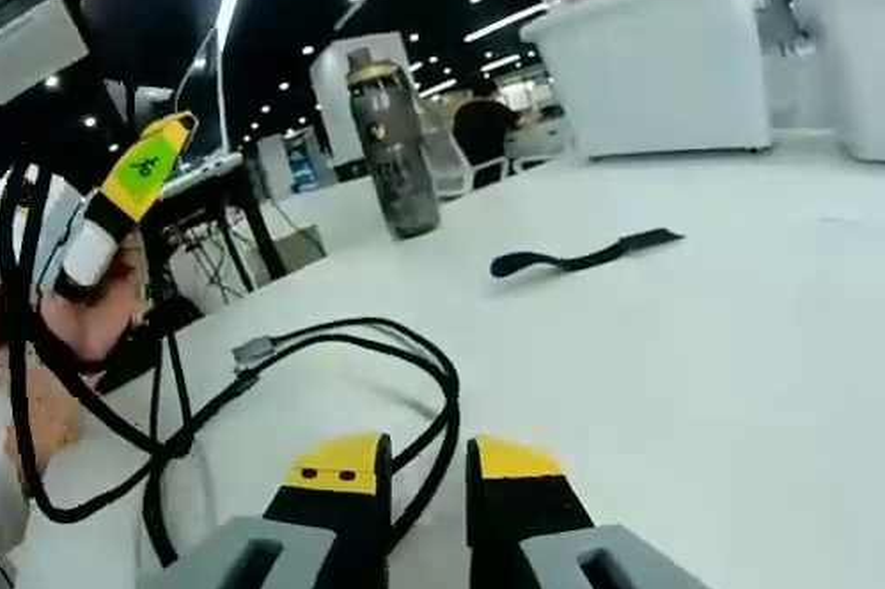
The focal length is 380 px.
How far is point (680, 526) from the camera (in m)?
0.064
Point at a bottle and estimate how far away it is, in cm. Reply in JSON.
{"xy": [385, 112], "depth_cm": 41.2}
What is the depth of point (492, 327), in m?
0.202
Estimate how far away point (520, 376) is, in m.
0.155
